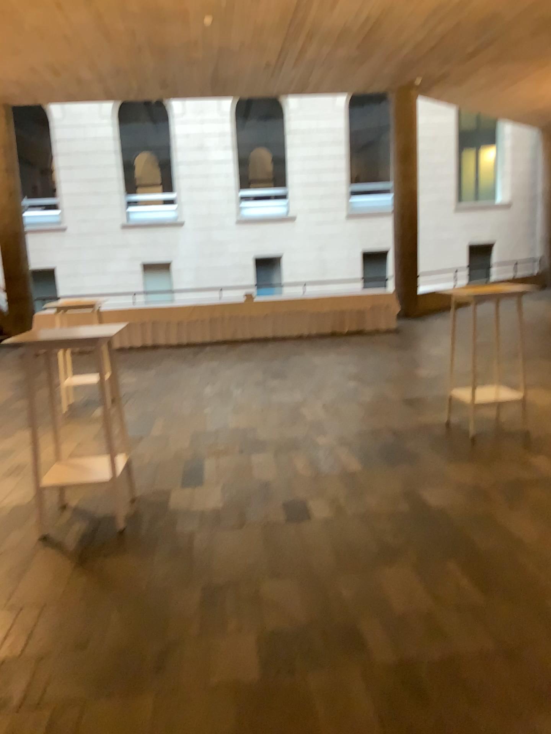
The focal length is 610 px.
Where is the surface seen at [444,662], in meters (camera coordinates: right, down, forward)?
(0.66, 1.17, 2.35)

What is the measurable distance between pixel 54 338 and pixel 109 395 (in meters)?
0.48

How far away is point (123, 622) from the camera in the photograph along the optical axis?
2.72 meters

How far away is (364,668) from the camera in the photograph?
234cm

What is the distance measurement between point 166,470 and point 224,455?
0.50m

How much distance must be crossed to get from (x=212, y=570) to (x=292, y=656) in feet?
2.67

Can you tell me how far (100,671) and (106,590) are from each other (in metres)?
0.62

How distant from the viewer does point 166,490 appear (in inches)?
168

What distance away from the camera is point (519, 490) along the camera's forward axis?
3967mm

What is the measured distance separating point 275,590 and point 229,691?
2.28 ft

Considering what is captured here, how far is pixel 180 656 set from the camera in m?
2.45

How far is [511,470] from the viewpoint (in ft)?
14.2

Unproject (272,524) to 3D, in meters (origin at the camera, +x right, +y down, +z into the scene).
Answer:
(-0.01, 0.99, 3.63)

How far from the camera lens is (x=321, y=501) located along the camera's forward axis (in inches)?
155

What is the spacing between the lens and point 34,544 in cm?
355

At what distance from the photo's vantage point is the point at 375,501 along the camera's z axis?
12.8 feet

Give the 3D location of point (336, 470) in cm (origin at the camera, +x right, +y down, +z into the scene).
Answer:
(45, 82, 451)

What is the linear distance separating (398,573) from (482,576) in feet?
1.31
